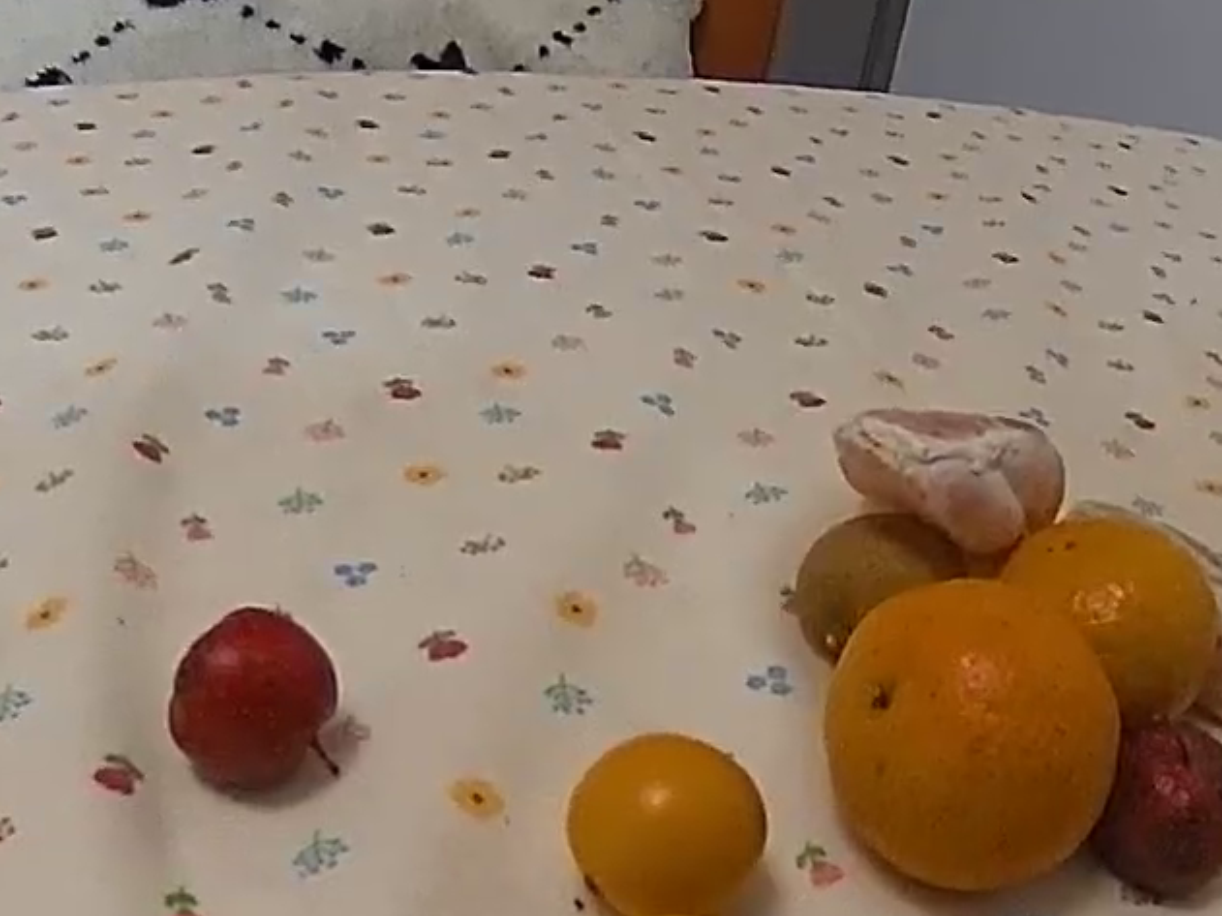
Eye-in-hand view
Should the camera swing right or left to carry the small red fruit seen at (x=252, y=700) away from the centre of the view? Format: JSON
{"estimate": "right"}

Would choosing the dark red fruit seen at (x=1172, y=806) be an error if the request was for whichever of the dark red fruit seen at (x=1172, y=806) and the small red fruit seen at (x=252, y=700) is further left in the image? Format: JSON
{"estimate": "yes"}

